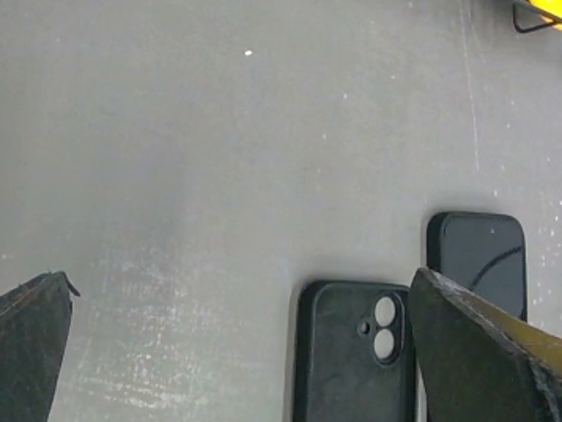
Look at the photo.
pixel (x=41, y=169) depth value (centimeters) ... 24
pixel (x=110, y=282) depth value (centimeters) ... 26
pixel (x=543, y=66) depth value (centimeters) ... 44
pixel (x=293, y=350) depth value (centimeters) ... 31
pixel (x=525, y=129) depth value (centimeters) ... 43
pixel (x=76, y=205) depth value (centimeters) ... 25
